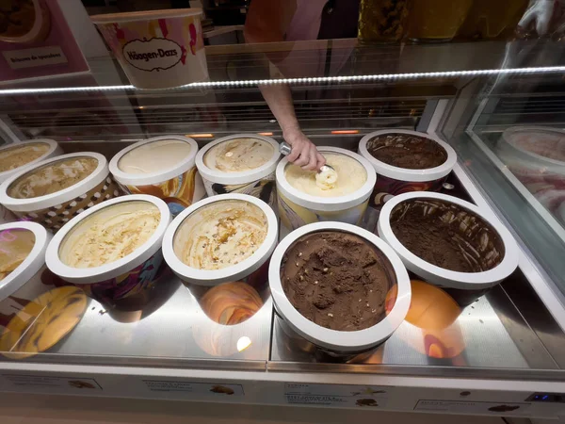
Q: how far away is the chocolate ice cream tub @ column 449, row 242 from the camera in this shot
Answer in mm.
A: 633 millimeters
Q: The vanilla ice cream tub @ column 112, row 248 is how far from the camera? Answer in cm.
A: 63.1 centimeters
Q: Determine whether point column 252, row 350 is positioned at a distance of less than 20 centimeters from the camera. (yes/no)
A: no
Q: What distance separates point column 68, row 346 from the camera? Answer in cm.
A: 56.2 centimeters
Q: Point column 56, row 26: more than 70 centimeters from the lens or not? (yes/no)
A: no
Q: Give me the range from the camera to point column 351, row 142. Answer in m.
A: 0.790 meters
